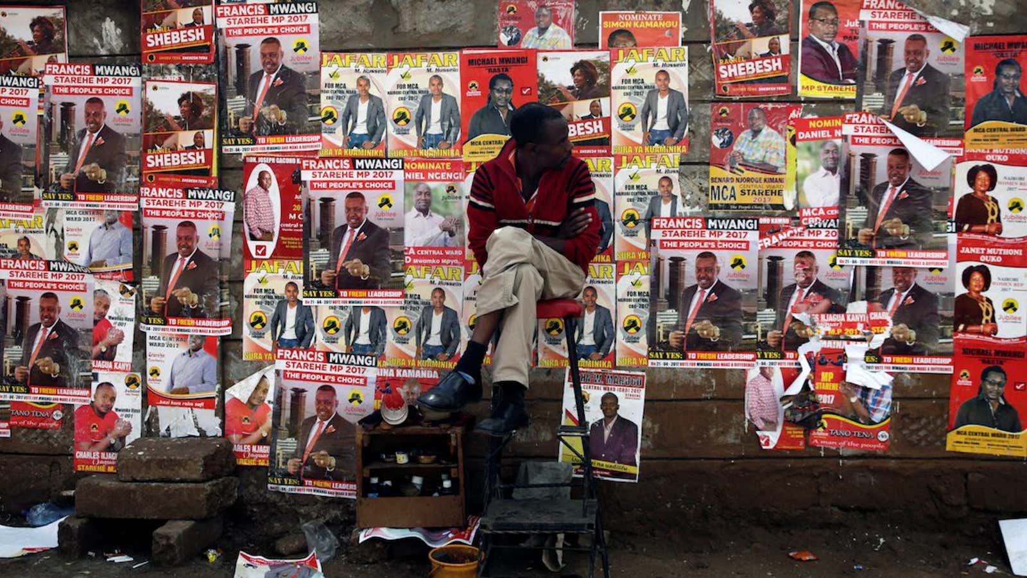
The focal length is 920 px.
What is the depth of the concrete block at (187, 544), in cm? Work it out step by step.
Opposite edges: (151, 541), (220, 536)
Real size ≈ 33.2 cm
Size in the image = √((220 − 151)² + (541 − 536)²) = 69 px
Distance = focal length × real size / size in the image = 920 × 33.2 / 69 = 442.7 cm
